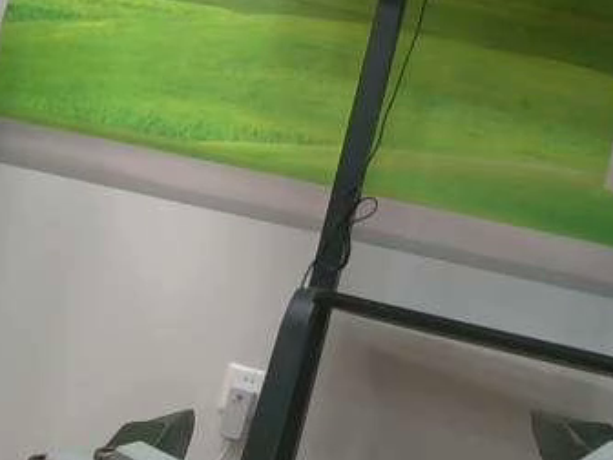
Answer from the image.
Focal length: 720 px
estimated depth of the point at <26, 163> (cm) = 137.9
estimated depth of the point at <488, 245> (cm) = 122.0
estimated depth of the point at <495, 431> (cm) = 117.7
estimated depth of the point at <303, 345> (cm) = 100.6
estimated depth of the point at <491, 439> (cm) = 117.6
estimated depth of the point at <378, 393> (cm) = 121.6
